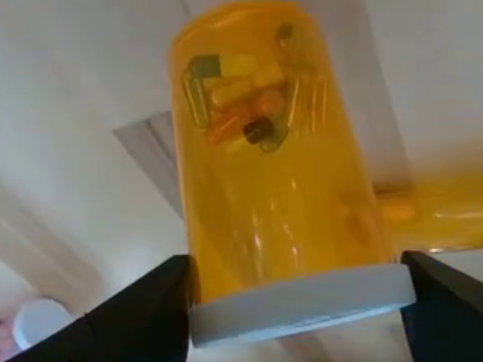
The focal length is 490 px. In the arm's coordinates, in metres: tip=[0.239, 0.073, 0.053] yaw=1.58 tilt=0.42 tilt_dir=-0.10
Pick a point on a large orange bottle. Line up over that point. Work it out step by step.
Large orange bottle: pixel (267, 166)
Spot straight below the gripper: (294, 111)
Gap right in the picture ≈ -0.008 m
Gap up in the picture ≈ 0.026 m (measured parallel to the ground, though from here the point appears below the landing spot)
Picture right, in the arm's axes = (cos(yaw), sin(yaw)) = (cos(1.58), sin(1.58)) = (-0.009, 1.000)
Picture up, in the arm's axes = (-sin(yaw), cos(yaw)) = (-1.000, -0.009)
Move = gap right · picture right + gap up · picture up = -0.008 · (-0.009, 1.000) + 0.026 · (-1.000, -0.009) = (-0.026, -0.008) m
Goal = tip + move = (0.239, 0.073) + (-0.026, -0.008) = (0.213, 0.065) m
Distance to move = √((-0.026)² + (-0.008)²) = 0.027 m
Lined up already (within 0.02 m)? 0.027 ≥ 0.02, so no
